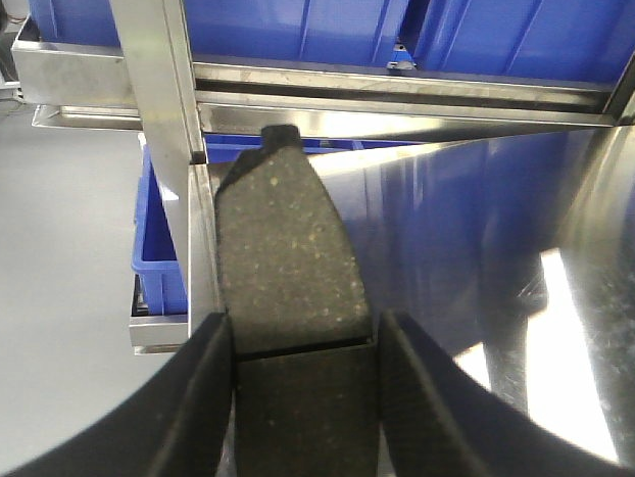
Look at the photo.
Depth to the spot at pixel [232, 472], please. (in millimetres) 328
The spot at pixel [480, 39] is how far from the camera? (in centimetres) 66.0
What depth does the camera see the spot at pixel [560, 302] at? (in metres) 0.477
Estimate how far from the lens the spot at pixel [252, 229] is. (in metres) 0.119
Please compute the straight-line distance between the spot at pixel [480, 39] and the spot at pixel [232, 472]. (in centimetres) 59.2
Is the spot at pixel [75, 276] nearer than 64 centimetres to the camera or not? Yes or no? No
